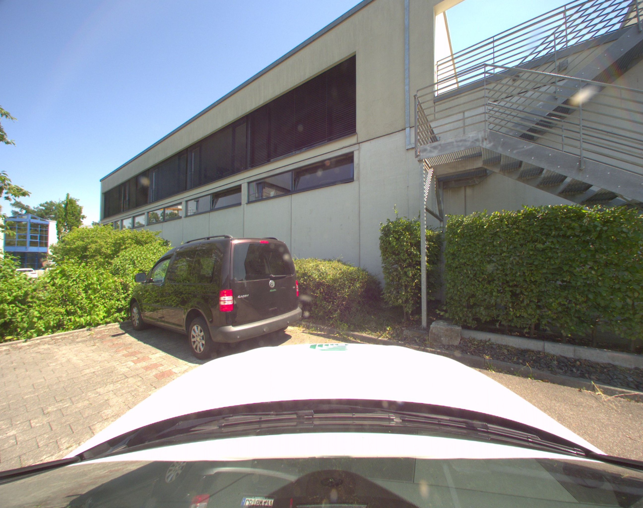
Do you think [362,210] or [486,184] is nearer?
[486,184]

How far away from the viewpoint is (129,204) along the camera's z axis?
1975 centimetres

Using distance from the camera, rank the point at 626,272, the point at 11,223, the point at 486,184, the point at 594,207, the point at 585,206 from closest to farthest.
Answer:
the point at 626,272 < the point at 594,207 < the point at 585,206 < the point at 486,184 < the point at 11,223

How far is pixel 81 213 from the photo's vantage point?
85.0 feet

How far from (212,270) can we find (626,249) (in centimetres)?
528

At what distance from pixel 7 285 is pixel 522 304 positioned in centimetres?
892

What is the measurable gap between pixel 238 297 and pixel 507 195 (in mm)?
6027

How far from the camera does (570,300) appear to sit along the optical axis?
318cm

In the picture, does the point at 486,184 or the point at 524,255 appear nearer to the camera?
the point at 524,255

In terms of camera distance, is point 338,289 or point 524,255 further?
point 338,289

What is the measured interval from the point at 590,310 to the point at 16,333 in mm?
9421

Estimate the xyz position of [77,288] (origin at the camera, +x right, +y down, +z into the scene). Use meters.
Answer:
(-5.59, 0.79, 5.41)

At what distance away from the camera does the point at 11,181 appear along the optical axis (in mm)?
6680

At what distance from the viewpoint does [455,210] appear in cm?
601

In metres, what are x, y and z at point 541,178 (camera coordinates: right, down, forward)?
(3.39, -1.15, 3.79)

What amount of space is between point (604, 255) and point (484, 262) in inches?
49.0

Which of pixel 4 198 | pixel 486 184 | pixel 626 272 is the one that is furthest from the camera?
pixel 4 198

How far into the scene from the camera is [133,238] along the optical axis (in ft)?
38.3

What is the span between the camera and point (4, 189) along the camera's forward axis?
6632mm

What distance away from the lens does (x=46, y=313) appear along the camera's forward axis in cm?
483

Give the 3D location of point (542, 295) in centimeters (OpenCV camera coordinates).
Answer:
(297, 58, 330)

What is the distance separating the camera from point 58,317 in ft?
16.4

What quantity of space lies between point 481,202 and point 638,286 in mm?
3220
